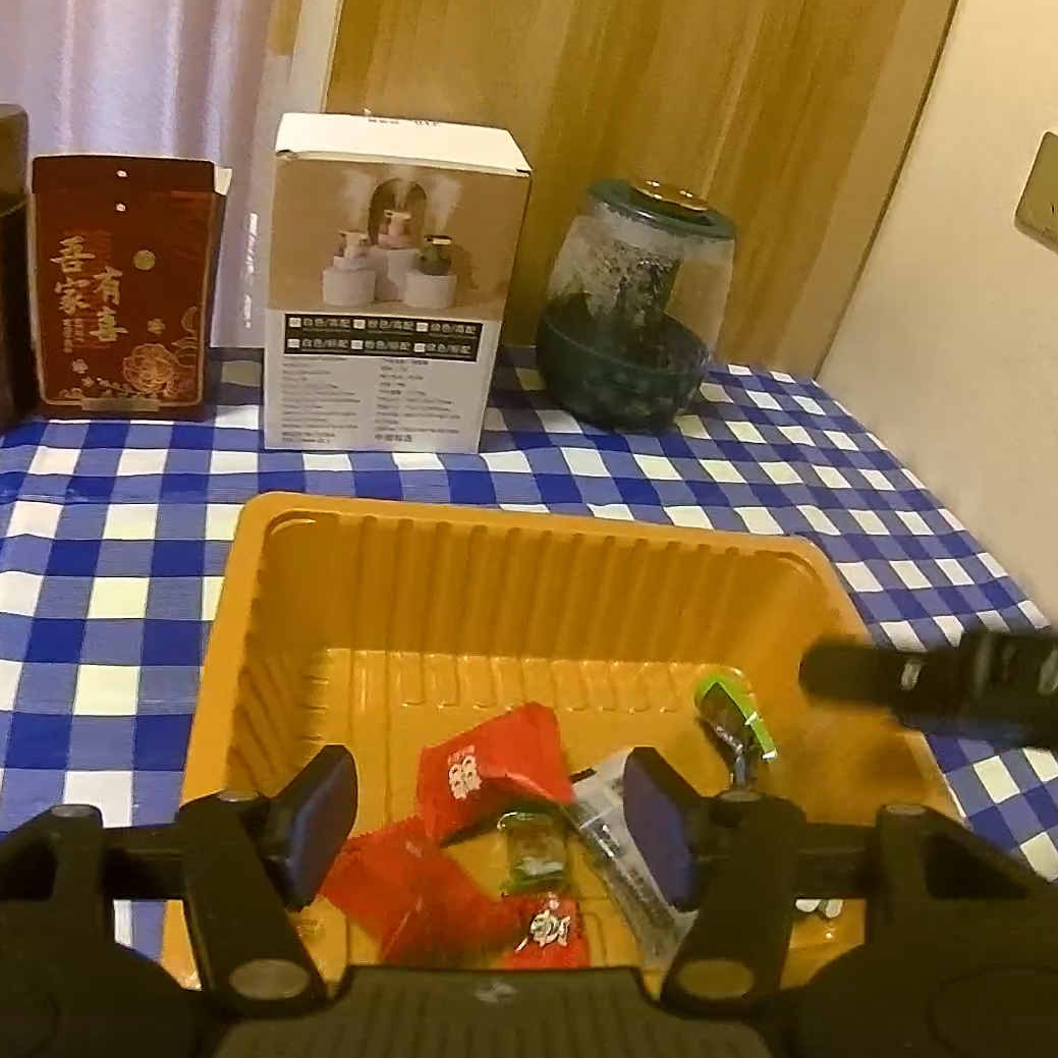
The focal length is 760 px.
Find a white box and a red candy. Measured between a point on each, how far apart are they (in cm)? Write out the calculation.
White box: at (397, 224), depth ≈ 36.1 cm
Red candy: at (504, 762), depth ≈ 26.5 cm
Offset in the image plane ≈ 25.4 cm
Depth offset = 36.1 − 26.5 = 9.6 cm
Total distance = √(offset in the image plane² + depth offset²) = √(25.4² + 9.6²) = 27.2 cm
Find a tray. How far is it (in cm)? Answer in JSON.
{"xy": [380, 628], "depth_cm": 33.6}
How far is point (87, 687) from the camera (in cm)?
28.7
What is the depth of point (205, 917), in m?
0.069
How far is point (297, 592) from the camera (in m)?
0.315
